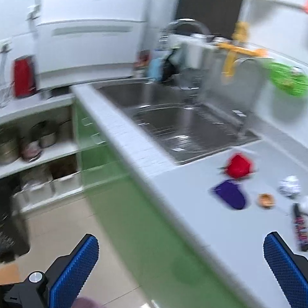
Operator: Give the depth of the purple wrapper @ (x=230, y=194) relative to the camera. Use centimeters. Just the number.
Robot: 41.5
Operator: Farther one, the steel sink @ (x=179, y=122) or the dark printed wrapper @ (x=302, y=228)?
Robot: steel sink
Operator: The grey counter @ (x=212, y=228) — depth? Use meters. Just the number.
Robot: 0.346
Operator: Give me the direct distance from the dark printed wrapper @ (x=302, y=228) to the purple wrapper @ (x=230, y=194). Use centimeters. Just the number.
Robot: 18.5
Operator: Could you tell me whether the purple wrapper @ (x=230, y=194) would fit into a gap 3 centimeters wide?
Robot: no
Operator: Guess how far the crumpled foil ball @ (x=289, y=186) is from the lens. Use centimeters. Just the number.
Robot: 43.4
